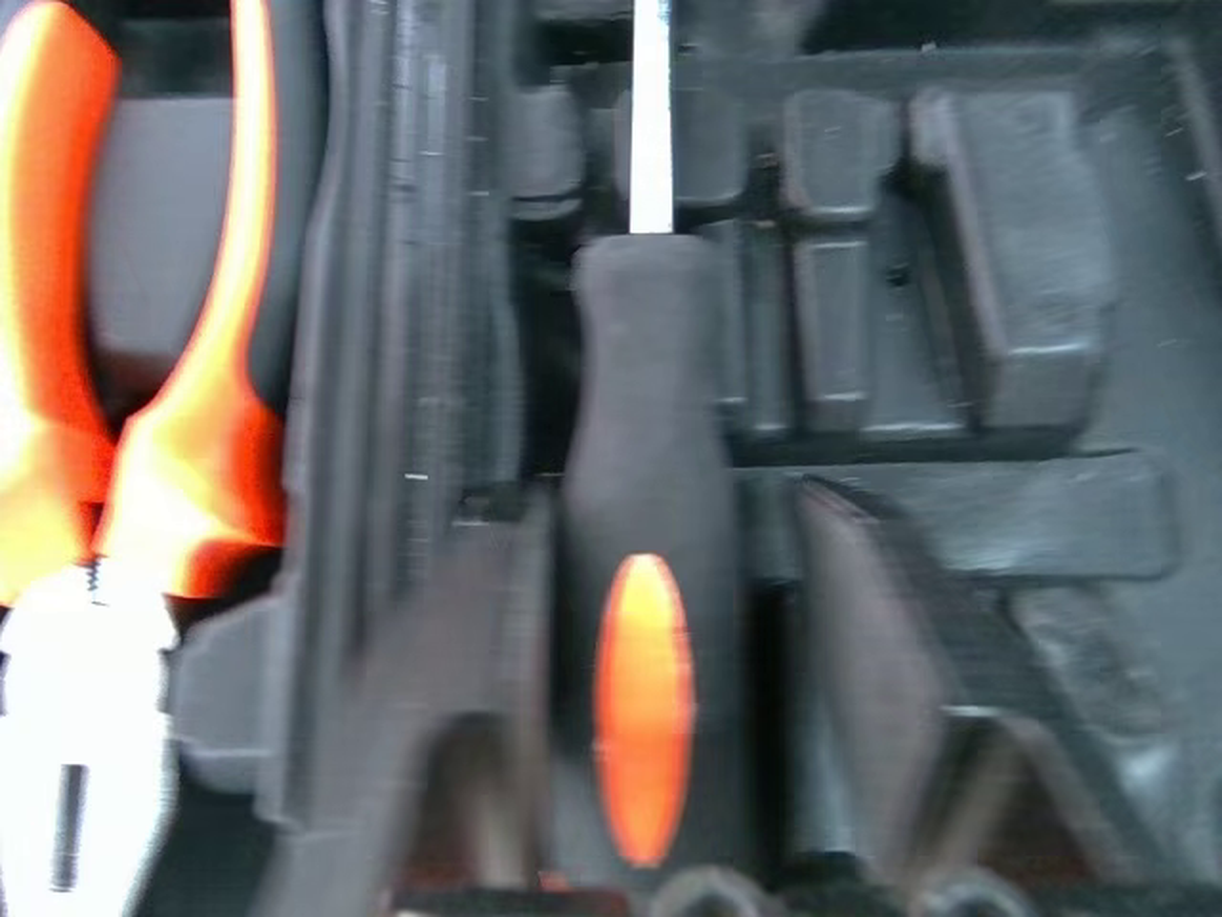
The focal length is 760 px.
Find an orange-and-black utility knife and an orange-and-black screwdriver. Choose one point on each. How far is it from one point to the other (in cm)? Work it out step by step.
Orange-and-black utility knife: at (184, 497), depth ≈ 9.5 cm
Orange-and-black screwdriver: at (652, 640), depth ≈ 7.9 cm
Gap in the image plane ≈ 6.0 cm
Depth gap = 9.5 - 7.9 = 1.6 cm
Total distance = √(gap in the image plane² + depth gap²) = √(6.0² + 1.6²) = 6.2 cm
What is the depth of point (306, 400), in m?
0.095
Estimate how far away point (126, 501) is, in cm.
9.4
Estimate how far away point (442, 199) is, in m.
0.102
